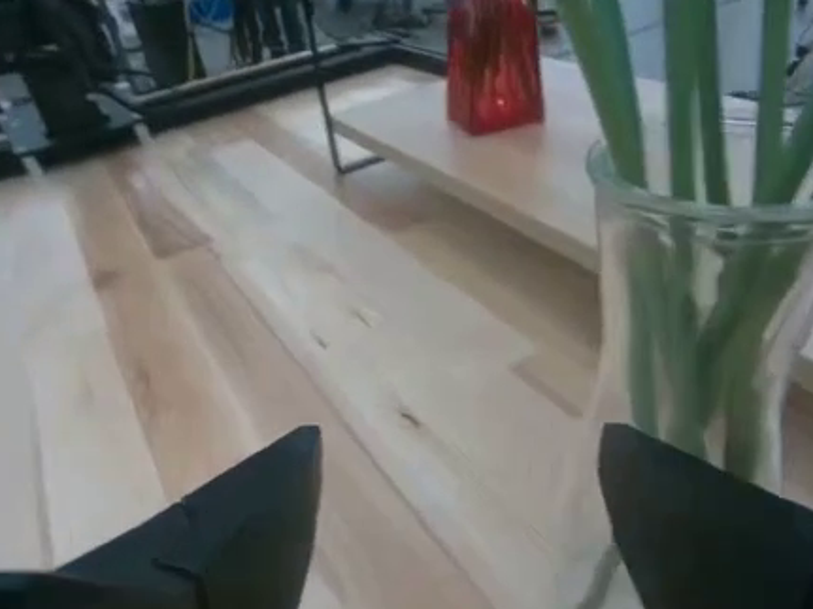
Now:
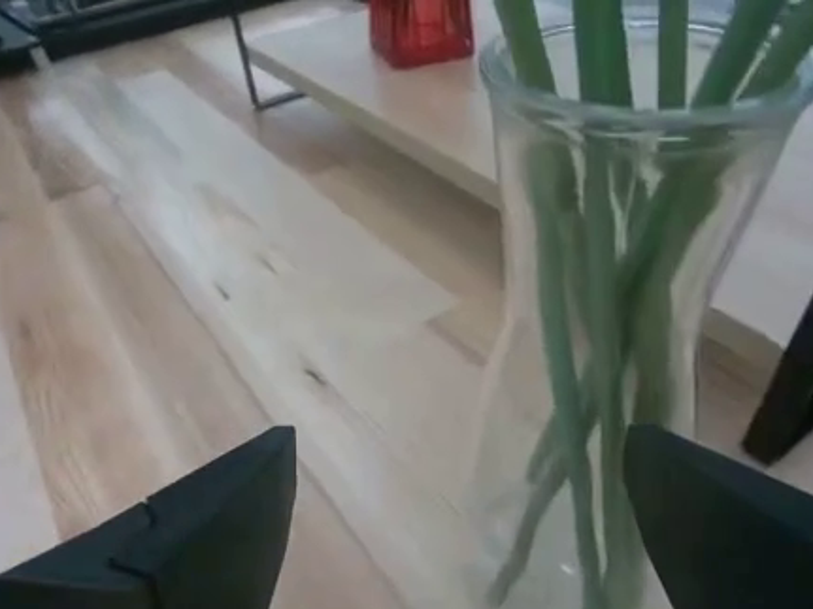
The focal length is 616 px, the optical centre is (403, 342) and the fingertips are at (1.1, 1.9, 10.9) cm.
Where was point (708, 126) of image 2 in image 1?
[786, 221]
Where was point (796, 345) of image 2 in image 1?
out of view
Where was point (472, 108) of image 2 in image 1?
[544, 169]
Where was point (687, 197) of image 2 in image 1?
[767, 278]
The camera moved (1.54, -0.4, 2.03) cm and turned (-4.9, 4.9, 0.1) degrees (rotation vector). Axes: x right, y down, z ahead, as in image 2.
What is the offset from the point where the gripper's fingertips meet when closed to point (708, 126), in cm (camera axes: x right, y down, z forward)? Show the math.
In image 1: (786, 221)
Lens distortion: too large to triangulate
Depth ≈ 9.2 cm
Right of the camera = (x - centre x) · depth / focal length = (708 - 403) · 9.2 / 616 = 4.6 cm
Down from the camera = (y - centre y) · depth / focal length = (126 - 342) · 9.2 / 616 = -3.2 cm
Offset = (right, down, depth) - fingertips = (4.6, -3.2, 9.2) - (1.1, 1.9, 10.9) = (3.5, -5.1, -1.7) cm
Between the fingers? no
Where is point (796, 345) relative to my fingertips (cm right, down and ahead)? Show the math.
In image 1: out of view, so can't triangulate
Depth ≈ 17.3 cm
Right of the camera ≈ 11.2 cm
Down from the camera ≈ 0.1 cm
Offset = (right, down, depth) - fingertips = (11.2, 0.1, 17.3) - (1.1, 1.9, 10.9) = (10.1, -1.8, 6.4) cm
Between the fingers? no
